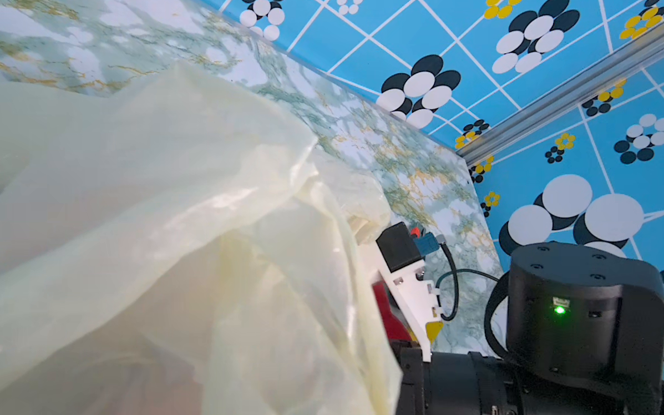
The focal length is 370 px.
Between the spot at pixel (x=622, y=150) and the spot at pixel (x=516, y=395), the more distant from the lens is the spot at pixel (x=622, y=150).
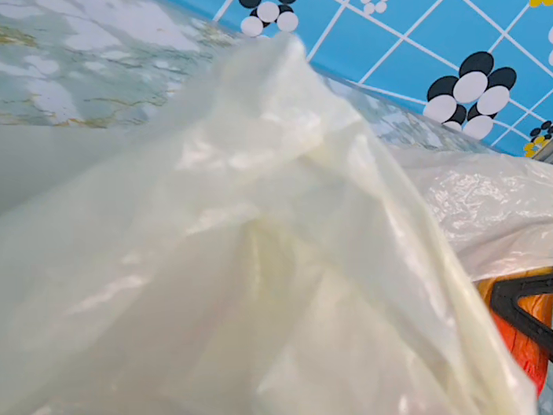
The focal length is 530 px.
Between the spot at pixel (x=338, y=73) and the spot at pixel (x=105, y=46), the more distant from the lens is the spot at pixel (x=338, y=73).
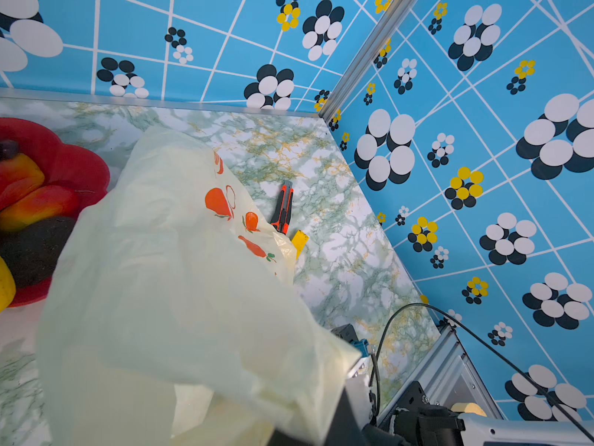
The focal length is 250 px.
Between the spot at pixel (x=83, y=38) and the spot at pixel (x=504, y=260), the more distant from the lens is the spot at pixel (x=504, y=260).
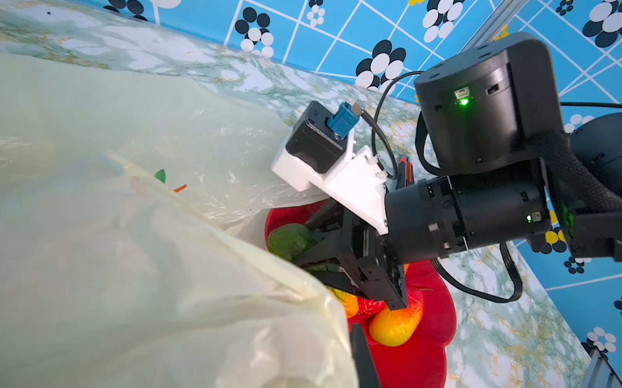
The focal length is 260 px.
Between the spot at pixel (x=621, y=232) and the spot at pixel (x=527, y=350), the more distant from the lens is the spot at pixel (x=527, y=350).
